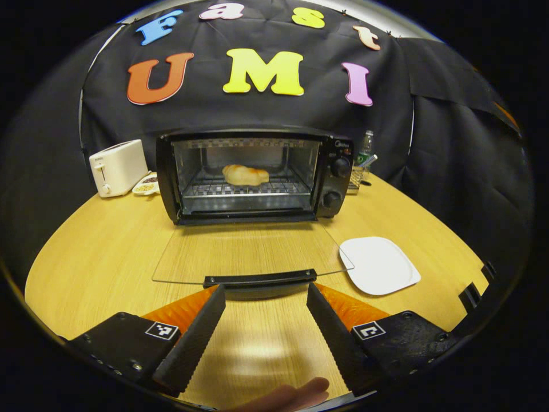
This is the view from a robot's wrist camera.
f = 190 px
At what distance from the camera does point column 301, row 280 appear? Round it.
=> 19 cm
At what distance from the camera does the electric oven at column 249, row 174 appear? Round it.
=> 31 cm
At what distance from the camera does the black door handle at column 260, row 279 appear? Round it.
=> 18 cm
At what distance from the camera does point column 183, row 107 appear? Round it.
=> 53 cm
